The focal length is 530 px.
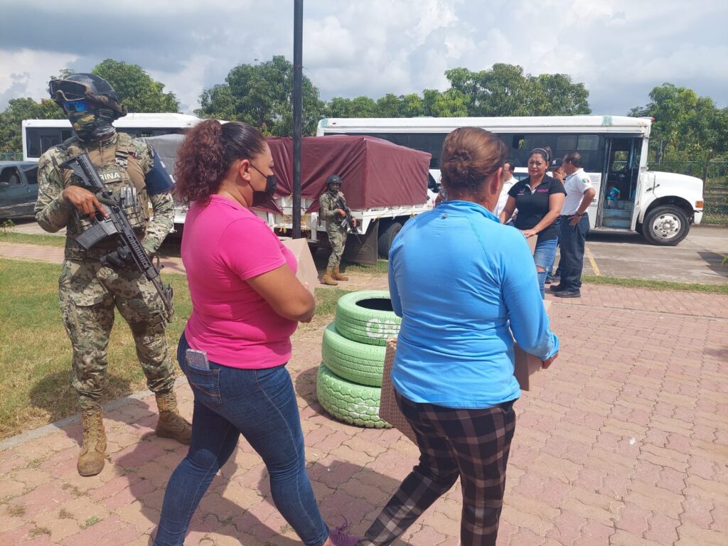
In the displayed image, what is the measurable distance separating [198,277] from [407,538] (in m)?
1.62

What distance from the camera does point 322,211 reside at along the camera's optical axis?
852 centimetres

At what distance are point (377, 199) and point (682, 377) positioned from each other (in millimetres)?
6001

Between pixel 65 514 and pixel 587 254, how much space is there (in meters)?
12.1

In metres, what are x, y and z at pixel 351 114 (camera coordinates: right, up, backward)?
(-1.02, 12.91, -43.12)

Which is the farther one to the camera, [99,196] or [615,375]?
[615,375]

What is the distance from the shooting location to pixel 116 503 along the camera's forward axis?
2.67 meters

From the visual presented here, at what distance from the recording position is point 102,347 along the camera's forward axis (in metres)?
2.96

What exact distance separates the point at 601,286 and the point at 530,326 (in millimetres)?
7619

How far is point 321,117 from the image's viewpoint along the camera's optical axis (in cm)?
3325

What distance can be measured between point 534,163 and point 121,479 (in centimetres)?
422

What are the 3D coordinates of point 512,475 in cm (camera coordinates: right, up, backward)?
(86, -117, -305)

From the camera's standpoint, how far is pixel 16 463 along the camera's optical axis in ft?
9.85

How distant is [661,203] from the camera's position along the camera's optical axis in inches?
551

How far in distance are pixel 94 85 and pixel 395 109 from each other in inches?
1670

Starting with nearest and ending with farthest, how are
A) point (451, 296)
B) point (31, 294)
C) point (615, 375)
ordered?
1. point (451, 296)
2. point (615, 375)
3. point (31, 294)

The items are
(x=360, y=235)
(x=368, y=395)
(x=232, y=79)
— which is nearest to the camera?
(x=368, y=395)

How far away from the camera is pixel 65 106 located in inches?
108

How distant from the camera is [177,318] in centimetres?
598

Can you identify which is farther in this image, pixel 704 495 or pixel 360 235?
pixel 360 235

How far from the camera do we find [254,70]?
97.6 ft

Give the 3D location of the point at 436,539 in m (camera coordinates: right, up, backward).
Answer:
(0.34, -1.26, -2.49)
